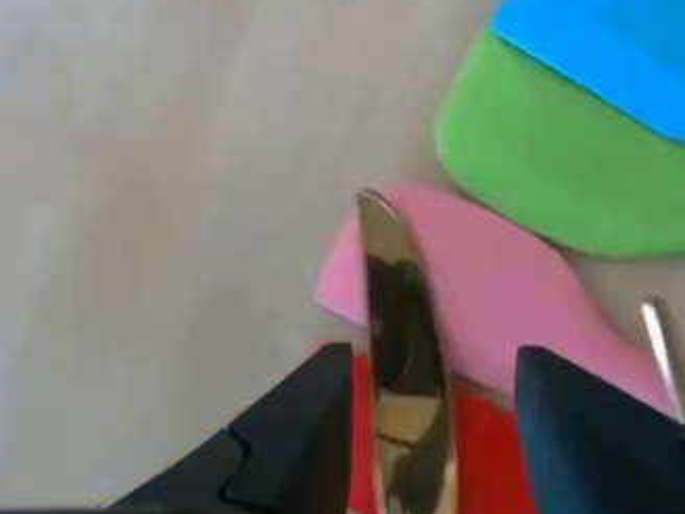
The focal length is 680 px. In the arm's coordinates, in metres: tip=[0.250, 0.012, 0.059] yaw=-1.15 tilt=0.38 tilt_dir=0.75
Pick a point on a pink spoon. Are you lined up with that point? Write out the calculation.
Pink spoon: at (508, 293)
Going straight down, the gripper lands at: (445, 336)
Offset right in the image ≈ 0.014 m
Offset up in the image ≈ 0.010 m
Image right, in the arm's axes = (cos(yaw), sin(yaw)) = (cos(-1.15), sin(-1.15)) = (0.408, -0.913)
Image up, in the arm's axes = (-sin(yaw), cos(yaw)) = (0.913, 0.408)
Move = offset right × image right + offset up × image up = 0.014 × (0.408, -0.913) + 0.010 × (0.913, 0.408) = (0.015, -0.009) m
Goal = tip + move = (0.250, 0.012) + (0.015, -0.009) = (0.265, 0.003) m
Distance to move = √(0.015² + (-0.009)²) = 0.017 m
Lined up (within 0.02 m)? 0.017 < 0.02, so yes
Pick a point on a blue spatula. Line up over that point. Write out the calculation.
Blue spatula: at (629, 15)
Going straight down, the gripper lands at: (445, 336)
Offset right in the image ≈ 0.042 m
Offset up in the image ≈ 0.073 m
Image right, in the arm's axes = (cos(yaw), sin(yaw)) = (cos(-1.15), sin(-1.15)) = (0.408, -0.913)
Image up, in the arm's axes = (-sin(yaw), cos(yaw)) = (0.913, 0.408)
Move = offset right × image right + offset up × image up = 0.042 × (0.408, -0.913) + 0.073 × (0.913, 0.408) = (0.084, -0.009) m
Goal = tip + move = (0.250, 0.012) + (0.084, -0.009) = (0.334, 0.003) m
Distance to move = √(0.084² + (-0.009)²) = 0.084 m
Lined up already (within 0.02 m)? 0.084 ≥ 0.02, so no
